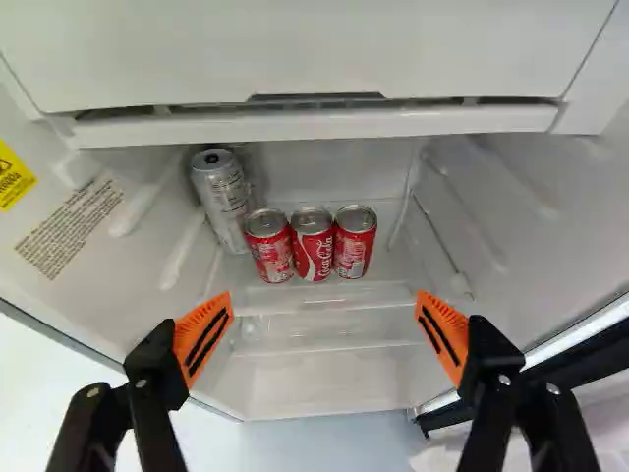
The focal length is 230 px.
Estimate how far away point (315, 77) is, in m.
0.134
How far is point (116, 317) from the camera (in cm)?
20.2
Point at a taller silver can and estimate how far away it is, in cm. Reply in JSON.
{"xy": [221, 199], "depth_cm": 31.3}
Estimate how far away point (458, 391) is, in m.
0.123
